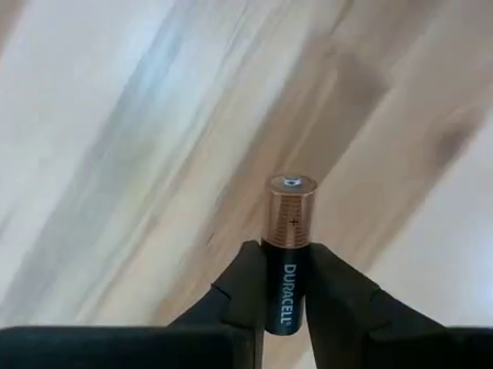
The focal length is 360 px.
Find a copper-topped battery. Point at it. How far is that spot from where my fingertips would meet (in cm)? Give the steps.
Where the fingertips would meet: pixel (285, 263), depth ≈ 11.0 cm
Copper-topped battery: pixel (291, 188), depth ≈ 9.5 cm
Forward = object depth - fingertip depth = 9.5 - 11.0 = -1.5 cm
Right of the fingertips ≈ 0.0 cm
Down from the fingertips ≈ -2.2 cm
Straight-line distance = sqrt(forward^2 + right^2 + down^2) = sqrt((-1.5)^2 + 0.0^2 + (-2.2)^2) = 2.7 cm
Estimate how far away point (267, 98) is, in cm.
13.7
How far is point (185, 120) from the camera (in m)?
0.137
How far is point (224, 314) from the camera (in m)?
0.064
